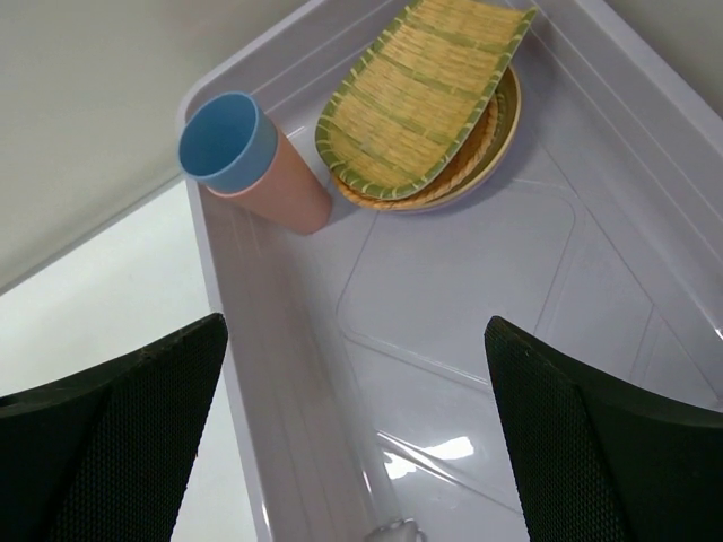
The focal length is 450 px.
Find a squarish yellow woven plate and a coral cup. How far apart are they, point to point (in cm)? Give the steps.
Squarish yellow woven plate: at (424, 95), depth: about 44.3 cm
Coral cup: at (292, 195), depth: about 42.7 cm
Gap in the image plane: about 16.6 cm
Depth gap = 44.3 - 42.7 = 1.6 cm
Straight-line distance = sqrt(gap in the image plane^2 + depth gap^2) = sqrt(16.6^2 + 1.6^2) = 16.7 cm
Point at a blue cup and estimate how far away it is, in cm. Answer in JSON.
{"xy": [227, 140], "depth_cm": 41.9}
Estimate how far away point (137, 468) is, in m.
0.094
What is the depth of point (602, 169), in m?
0.394
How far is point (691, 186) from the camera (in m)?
0.301
